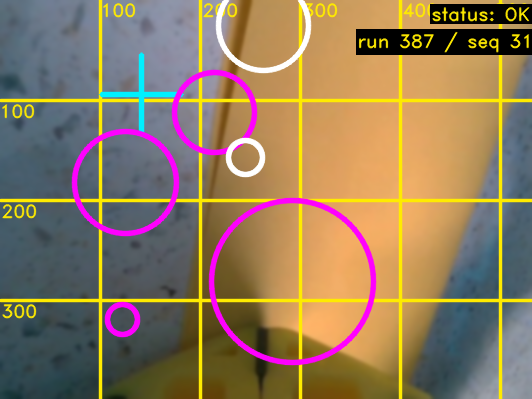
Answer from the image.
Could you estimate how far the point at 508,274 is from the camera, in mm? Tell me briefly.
186 mm.

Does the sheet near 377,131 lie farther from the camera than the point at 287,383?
yes

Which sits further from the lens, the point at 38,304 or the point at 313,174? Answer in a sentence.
That's the point at 313,174.

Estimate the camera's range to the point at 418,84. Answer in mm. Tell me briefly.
About 102 mm.

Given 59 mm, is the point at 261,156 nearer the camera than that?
no

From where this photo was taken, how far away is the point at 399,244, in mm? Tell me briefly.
Roughly 120 mm.

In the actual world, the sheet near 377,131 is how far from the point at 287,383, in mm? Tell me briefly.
Just about 58 mm.

